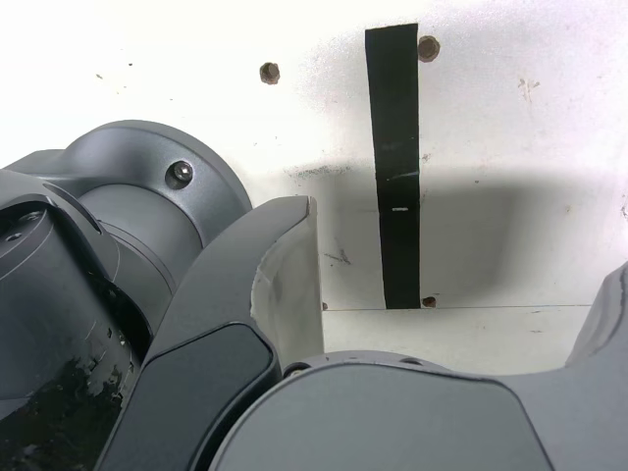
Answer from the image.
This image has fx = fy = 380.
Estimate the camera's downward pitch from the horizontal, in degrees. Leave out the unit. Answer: 55
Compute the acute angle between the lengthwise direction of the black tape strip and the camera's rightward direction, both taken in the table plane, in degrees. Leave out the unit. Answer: 81
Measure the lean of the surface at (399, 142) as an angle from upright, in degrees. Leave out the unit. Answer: 90
